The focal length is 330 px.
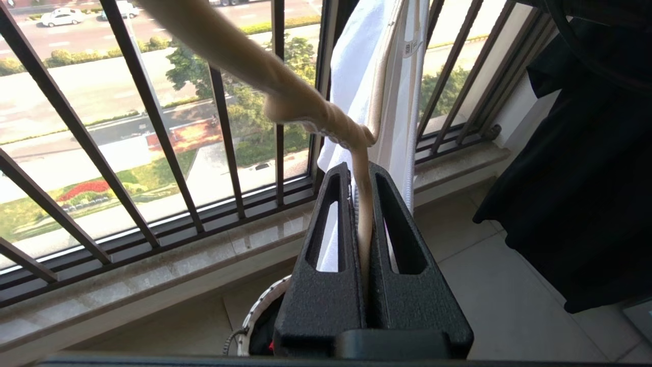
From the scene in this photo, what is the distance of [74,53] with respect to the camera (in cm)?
44.5

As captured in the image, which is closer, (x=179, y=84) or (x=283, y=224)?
(x=179, y=84)

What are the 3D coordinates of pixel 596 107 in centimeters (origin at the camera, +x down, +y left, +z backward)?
(-14.1, -43.2, -54.9)

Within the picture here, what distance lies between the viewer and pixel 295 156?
0.876 meters

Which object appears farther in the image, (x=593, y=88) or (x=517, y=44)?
(x=517, y=44)

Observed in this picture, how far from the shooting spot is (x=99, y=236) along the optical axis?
0.738 meters

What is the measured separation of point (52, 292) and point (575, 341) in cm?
161.6

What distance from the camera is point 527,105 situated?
111.7cm

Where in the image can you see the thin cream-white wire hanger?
(284, 96)

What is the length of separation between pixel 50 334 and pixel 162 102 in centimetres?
59.1

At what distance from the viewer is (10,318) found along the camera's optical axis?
0.686 metres

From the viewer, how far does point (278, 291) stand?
2.625 feet

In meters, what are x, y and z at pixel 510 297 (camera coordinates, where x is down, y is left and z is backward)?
(0.393, -0.656, -1.241)

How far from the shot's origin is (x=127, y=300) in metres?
0.755

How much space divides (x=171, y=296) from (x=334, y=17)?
771 millimetres

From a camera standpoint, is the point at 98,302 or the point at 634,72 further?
the point at 98,302

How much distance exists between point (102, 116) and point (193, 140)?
16.3 cm

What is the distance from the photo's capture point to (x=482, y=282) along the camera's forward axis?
124.4 cm
